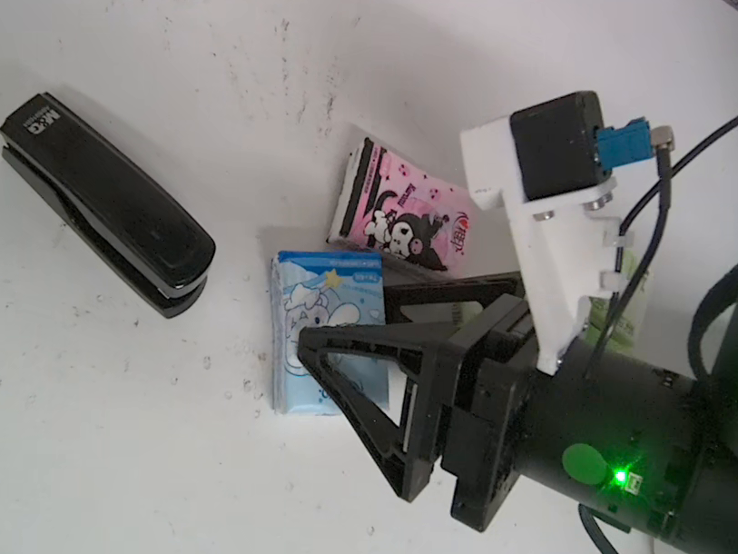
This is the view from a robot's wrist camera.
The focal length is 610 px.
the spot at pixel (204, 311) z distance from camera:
29.5 centimetres.
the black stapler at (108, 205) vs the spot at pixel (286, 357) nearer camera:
The black stapler at (108, 205).
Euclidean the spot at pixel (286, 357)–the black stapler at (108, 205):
10.2 centimetres.
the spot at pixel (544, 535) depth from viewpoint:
35.3 centimetres.
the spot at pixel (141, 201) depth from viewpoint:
25.2 centimetres.
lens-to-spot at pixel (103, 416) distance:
26.5 centimetres.
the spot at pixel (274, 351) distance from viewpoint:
30.3 centimetres.
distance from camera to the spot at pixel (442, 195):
33.7 centimetres.
